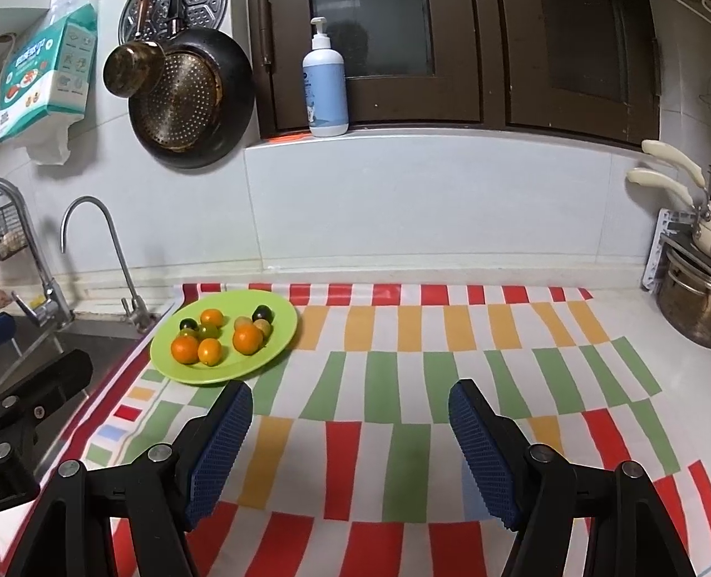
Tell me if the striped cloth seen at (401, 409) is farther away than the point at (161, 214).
no

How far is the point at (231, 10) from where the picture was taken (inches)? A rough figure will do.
14 inches

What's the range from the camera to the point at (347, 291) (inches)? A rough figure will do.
21 inches

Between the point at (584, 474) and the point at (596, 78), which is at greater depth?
the point at (596, 78)

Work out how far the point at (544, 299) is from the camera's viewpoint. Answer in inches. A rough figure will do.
19 inches

